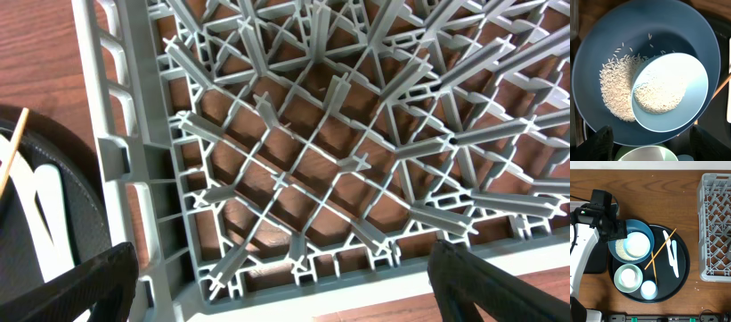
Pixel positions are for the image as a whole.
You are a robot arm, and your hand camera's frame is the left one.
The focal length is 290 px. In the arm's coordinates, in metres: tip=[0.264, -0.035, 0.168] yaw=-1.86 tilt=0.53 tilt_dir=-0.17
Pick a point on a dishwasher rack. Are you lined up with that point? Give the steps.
Dishwasher rack: at (133, 152)
Where the gripper would land: (295, 216)
Offset right in the picture ≈ -0.118 m
Offset up in the picture ≈ 0.049 m
Picture right, in the arm's axes = (cos(yaw), sin(yaw)) = (cos(-1.86), sin(-1.86)) = (-0.285, -0.958)
Picture up, in the arm's axes = (-sin(yaw), cos(yaw)) = (0.958, -0.285)
Move = offset right * picture right + offset up * picture up = -0.118 * (-0.285, -0.958) + 0.049 * (0.958, -0.285) = (0.081, 0.099) m
Goal = tip + move = (0.264, -0.035) + (0.081, 0.099) = (0.345, 0.064) m
Distance to move = sqrt(0.081^2 + 0.099^2) = 0.128 m
Lined up (within 0.02 m)? 0.128 >= 0.02, so no
